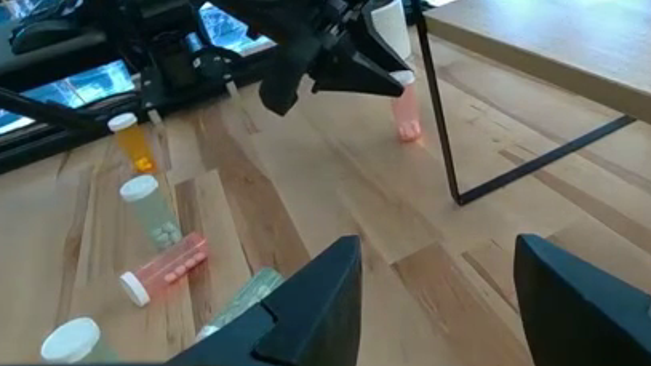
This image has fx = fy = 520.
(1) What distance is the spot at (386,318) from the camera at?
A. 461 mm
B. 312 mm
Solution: B.
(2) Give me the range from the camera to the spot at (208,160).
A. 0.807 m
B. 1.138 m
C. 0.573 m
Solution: C.
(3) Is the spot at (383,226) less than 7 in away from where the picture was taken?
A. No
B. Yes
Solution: A.
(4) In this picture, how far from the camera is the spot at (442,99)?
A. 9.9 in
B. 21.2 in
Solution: B.
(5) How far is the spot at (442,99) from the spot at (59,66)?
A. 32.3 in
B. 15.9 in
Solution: A.
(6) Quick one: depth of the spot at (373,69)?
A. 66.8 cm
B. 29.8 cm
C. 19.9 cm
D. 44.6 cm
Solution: D.
